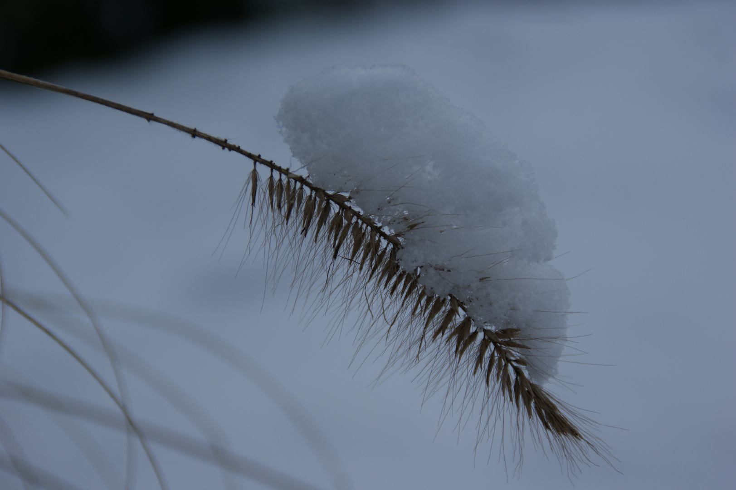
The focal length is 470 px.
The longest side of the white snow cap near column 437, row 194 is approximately 6.9 cm.
